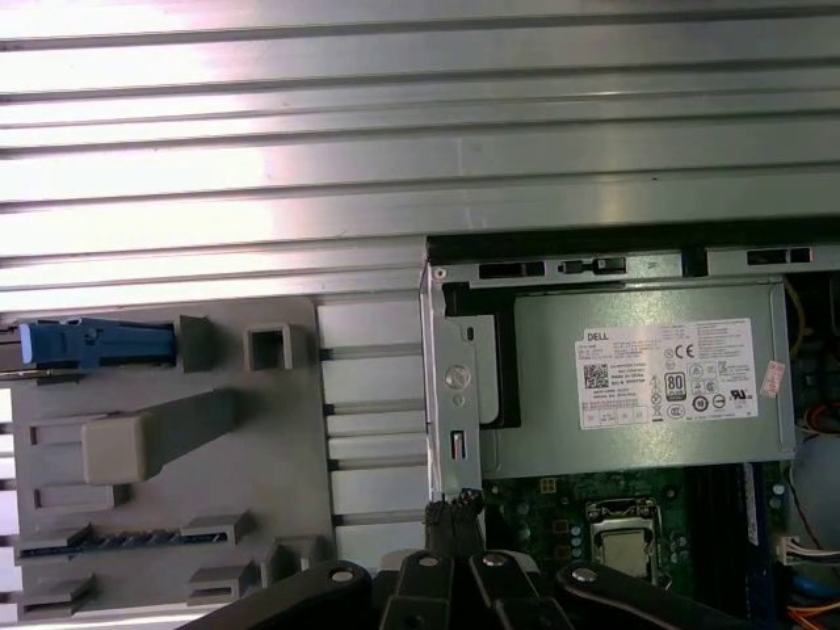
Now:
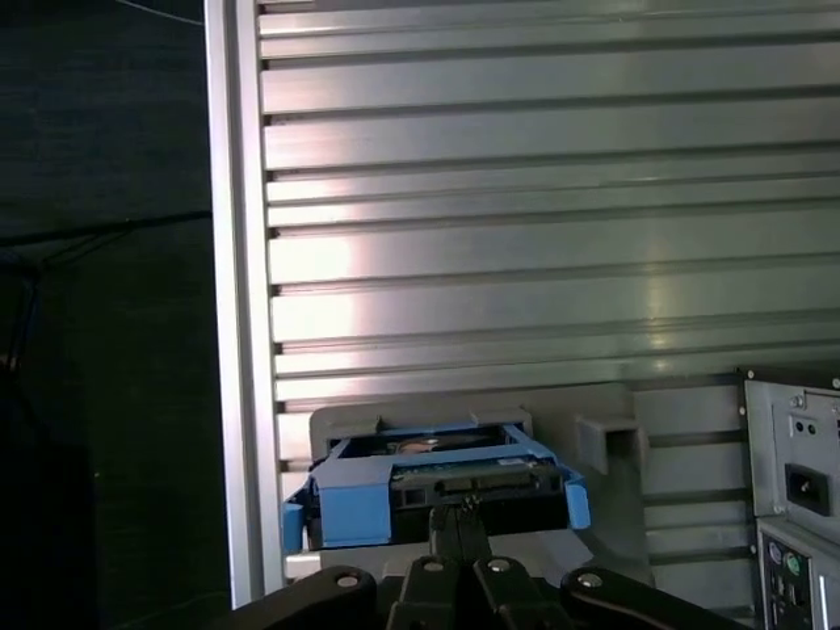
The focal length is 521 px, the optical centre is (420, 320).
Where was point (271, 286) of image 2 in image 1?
out of view
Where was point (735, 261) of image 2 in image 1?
[424, 183]
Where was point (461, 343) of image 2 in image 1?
[158, 259]
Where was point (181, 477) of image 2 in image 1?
hidden
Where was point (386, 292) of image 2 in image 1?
[89, 211]
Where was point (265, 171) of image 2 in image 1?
out of view
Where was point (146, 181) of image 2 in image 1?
hidden
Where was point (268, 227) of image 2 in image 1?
out of view
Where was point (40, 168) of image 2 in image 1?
out of view
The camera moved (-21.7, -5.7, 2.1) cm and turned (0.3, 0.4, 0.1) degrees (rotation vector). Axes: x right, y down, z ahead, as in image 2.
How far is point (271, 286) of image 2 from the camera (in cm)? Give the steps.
Same point in image 1: out of view, so can't triangulate
Estimated depth ≈ 34.6 cm
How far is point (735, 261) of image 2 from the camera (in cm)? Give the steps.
Same point in image 1: (424, 183)
Lens distortion: small
Corrected for the turn = (424, 183) rotated by (-0.3, -0.4, -0.1) degrees = (420, 186)
Parallax in x = 420 − 735 = -315 px
Pixels from centre = 420 − 420 = 0 px
Depth = (focal length × move right − pixels from centre × move ahead) ÷ parallax = (521 × (-21.7) − 0 × 2.1) ÷ (-315) = (-11305.7 − 0) ÷ (-315) = -11305.7 ÷ (-315) = 35.9 cm
